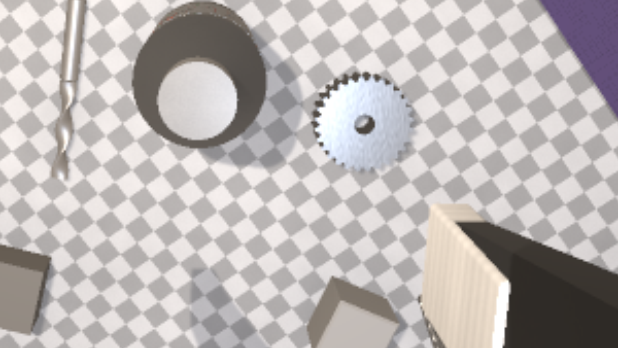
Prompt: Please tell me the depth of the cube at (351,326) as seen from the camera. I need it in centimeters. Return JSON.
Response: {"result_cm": 43.5}

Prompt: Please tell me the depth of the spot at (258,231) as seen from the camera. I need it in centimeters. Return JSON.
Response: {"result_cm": 45.1}

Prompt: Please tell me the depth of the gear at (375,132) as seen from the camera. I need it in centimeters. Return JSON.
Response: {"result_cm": 42.5}

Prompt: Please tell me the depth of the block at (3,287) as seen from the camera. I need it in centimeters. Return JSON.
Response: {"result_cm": 41.9}

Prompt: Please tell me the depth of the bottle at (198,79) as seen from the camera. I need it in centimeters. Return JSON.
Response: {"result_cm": 29.2}

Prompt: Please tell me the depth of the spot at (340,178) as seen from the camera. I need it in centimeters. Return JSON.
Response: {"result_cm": 44.8}

